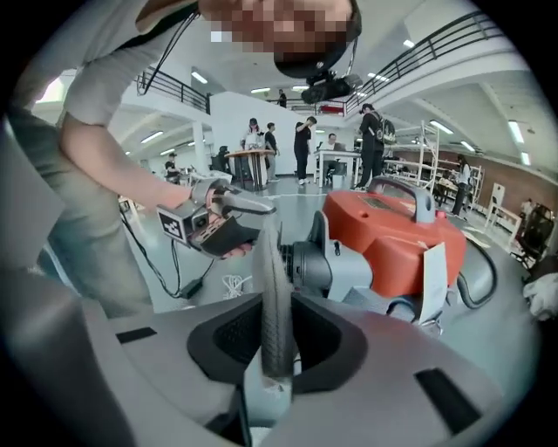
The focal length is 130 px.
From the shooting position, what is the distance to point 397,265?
101 millimetres

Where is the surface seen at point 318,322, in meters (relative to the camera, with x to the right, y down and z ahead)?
(0.023, 0.055, 0.064)

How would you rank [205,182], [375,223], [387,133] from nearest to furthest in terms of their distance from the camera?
[375,223]
[205,182]
[387,133]

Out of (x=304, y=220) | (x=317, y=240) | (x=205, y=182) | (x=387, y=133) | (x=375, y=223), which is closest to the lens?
(x=375, y=223)

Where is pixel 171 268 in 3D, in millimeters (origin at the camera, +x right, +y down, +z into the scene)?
(-600, 233, 594)

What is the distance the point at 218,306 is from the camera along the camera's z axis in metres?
0.069

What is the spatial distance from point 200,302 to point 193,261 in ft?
0.997

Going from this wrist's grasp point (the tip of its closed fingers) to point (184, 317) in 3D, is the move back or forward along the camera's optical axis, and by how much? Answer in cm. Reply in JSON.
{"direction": "back", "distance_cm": 5.5}

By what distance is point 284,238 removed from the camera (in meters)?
0.903

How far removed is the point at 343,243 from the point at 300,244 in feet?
0.165

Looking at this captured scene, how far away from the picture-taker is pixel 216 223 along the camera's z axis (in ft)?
0.710

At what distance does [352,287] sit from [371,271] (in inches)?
1.11

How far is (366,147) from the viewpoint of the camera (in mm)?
1809

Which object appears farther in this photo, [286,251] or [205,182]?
[205,182]

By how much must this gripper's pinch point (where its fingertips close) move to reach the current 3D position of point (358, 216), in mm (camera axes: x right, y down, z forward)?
(92, -64, 20)

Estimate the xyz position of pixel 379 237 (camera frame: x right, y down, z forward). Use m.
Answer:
(0.100, 0.010, 0.111)

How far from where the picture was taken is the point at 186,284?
52.2 centimetres

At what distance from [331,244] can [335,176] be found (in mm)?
2608

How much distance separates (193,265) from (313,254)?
29.15 inches

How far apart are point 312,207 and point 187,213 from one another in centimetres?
140.4

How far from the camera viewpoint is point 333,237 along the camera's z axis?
0.159m

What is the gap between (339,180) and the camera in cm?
232.4

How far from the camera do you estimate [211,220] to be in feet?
0.695

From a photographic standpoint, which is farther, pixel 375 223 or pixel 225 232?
pixel 225 232

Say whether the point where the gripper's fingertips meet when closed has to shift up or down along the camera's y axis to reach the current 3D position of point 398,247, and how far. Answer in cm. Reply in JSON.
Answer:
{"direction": "up", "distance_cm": 3.3}

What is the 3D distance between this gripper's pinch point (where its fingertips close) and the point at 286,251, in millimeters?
55
